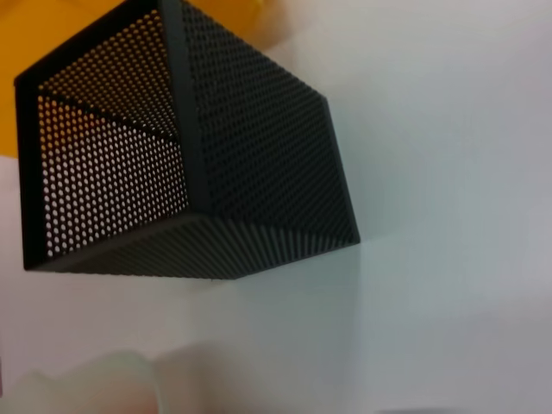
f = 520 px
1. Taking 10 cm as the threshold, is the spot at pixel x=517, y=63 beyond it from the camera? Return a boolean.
True
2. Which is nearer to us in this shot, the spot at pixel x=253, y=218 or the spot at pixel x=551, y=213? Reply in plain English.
Of the spot at pixel x=253, y=218 and the spot at pixel x=551, y=213, the lower depth value goes to the spot at pixel x=253, y=218.
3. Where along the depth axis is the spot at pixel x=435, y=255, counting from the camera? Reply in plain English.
From the lens, the spot at pixel x=435, y=255 is about 20.7 cm away.
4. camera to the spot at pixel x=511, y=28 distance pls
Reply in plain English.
The spot at pixel x=511, y=28 lies at roughly 20.5 cm from the camera.
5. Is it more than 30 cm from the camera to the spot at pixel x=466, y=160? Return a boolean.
False
